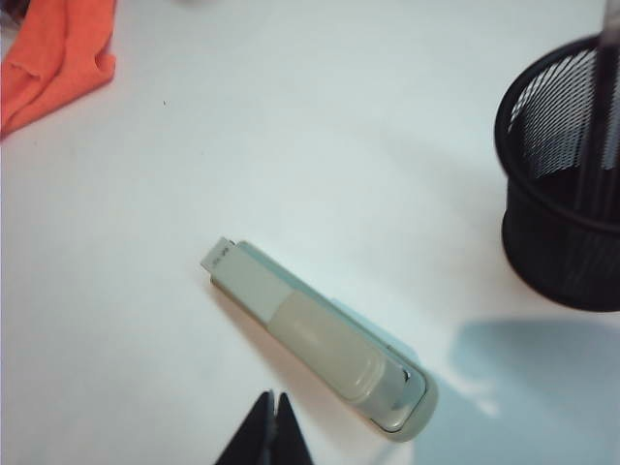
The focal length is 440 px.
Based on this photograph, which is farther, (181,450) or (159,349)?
(159,349)

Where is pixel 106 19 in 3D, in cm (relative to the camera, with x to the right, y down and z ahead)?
(-24.7, -24.9, 52.2)

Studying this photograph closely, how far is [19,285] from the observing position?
1.245ft

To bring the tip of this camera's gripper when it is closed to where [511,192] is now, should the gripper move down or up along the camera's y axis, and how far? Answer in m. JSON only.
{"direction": "up", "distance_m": 0.054}

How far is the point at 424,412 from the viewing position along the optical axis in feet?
0.730

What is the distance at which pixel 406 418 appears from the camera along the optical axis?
223mm

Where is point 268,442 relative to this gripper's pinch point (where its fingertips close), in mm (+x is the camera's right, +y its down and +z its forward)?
(0, 3, -12)

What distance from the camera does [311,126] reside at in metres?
0.340

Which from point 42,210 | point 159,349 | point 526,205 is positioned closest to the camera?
point 526,205

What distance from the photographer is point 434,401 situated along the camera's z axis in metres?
0.223

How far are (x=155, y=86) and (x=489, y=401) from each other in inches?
15.74

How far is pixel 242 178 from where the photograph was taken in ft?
1.120

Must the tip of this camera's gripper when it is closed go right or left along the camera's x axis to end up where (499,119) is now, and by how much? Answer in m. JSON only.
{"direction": "right", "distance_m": 0.081}

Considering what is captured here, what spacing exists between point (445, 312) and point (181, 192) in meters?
0.228

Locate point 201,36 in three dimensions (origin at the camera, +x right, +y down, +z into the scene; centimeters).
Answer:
(-11.6, -19.7, 44.9)

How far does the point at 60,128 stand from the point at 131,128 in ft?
0.340

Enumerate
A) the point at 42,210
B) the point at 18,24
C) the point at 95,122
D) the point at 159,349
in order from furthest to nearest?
1. the point at 18,24
2. the point at 95,122
3. the point at 42,210
4. the point at 159,349

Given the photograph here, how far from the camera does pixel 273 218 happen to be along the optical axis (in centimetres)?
31.3

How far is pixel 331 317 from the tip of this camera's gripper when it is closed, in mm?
112

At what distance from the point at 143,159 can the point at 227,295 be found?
7.11 inches

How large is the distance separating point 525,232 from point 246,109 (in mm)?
254

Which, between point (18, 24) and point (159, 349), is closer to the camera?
point (159, 349)

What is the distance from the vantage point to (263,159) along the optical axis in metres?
0.342

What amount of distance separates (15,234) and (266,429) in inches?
16.74

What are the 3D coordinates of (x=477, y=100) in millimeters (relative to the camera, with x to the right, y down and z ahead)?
(108, -88, 296)

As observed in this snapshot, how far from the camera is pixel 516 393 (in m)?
0.212
